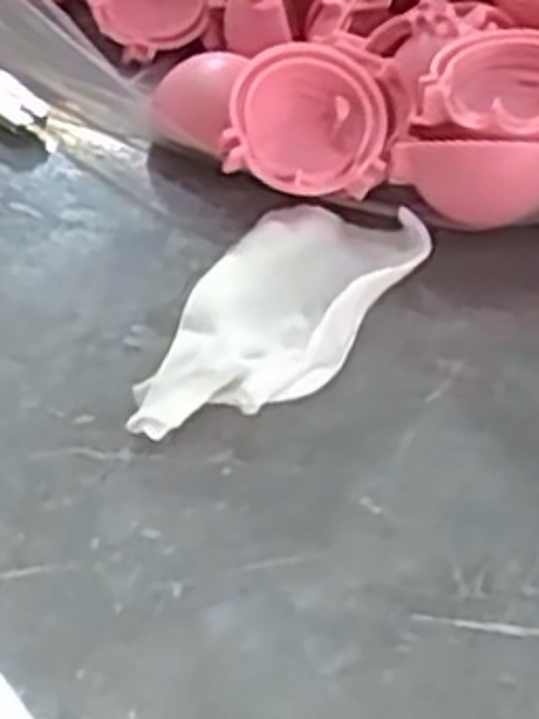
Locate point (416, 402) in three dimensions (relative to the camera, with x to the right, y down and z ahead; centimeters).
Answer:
(2.5, 0.7, 23.1)

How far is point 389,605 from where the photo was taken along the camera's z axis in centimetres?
20.0

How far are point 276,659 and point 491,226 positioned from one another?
99mm

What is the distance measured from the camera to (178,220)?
0.840 feet

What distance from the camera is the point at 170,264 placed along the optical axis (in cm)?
24.4

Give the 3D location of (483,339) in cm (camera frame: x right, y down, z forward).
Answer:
(3.9, -0.4, 24.2)

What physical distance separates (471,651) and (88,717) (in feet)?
0.188

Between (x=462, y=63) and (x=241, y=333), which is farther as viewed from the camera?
(x=462, y=63)

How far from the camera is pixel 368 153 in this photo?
24.4 cm

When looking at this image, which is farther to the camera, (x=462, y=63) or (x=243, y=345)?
(x=462, y=63)

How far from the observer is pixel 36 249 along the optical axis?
0.246 meters

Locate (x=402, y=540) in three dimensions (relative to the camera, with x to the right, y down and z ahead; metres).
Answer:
(0.021, 0.028, 0.209)

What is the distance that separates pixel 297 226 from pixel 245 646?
88 mm

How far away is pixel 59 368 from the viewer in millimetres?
226

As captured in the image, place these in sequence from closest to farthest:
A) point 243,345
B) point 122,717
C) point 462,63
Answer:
point 122,717 → point 243,345 → point 462,63

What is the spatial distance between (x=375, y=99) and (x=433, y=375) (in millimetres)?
55

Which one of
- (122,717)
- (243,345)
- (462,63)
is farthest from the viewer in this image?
(462,63)

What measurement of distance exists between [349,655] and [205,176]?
0.363 ft

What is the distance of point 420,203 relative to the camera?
0.247m

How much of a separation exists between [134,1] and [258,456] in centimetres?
12.5

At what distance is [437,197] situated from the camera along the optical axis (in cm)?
24.4

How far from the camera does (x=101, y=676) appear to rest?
0.605 feet

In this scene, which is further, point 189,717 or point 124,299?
point 124,299
